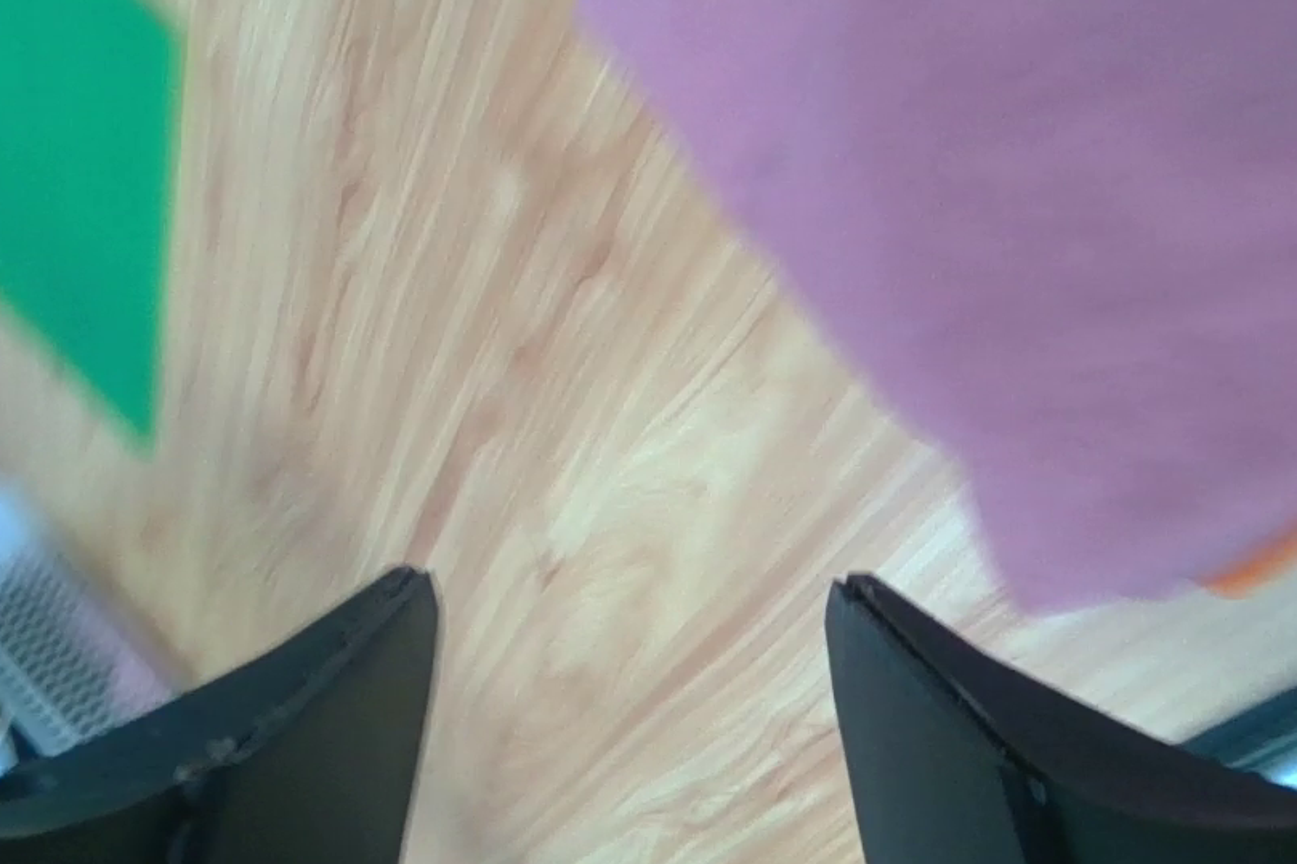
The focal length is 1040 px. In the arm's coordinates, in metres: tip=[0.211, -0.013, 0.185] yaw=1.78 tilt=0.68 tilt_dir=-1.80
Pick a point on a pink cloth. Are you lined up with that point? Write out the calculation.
Pink cloth: pixel (1180, 156)
Where the gripper would land, going straight down: (1031, 201)
Gap right in the image: about 0.032 m
Gap up in the image: about 0.019 m
Image right, in the arm's axes = (cos(yaw), sin(yaw)) = (cos(1.78), sin(1.78)) = (-0.208, 0.978)
Image up, in the arm's axes = (-sin(yaw), cos(yaw)) = (-0.978, -0.208)
Move = gap right * image right + gap up * image up = 0.032 * (-0.208, 0.978) + 0.019 * (-0.978, -0.208) = (-0.025, 0.027) m
Target = tip + move = (0.211, -0.013) + (-0.025, 0.027) = (0.186, 0.014) m
Length of the move = sqrt((-0.025)^2 + 0.027^2) = 0.037 m
Lined up (within 0.02 m)? 0.037 >= 0.02, so no
